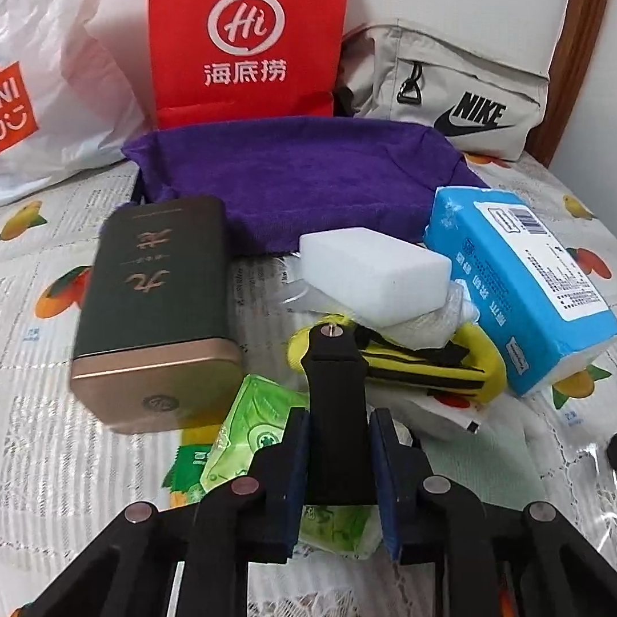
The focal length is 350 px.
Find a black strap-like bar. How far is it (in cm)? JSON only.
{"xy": [336, 390], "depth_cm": 12.7}
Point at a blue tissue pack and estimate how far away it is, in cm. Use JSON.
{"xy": [516, 287], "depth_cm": 19.3}
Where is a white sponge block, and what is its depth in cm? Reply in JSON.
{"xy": [373, 270], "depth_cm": 16.3}
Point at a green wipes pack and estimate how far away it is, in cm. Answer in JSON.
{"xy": [253, 424], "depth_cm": 13.2}
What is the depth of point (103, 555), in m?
0.049
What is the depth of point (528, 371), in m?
0.193
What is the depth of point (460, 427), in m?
0.145
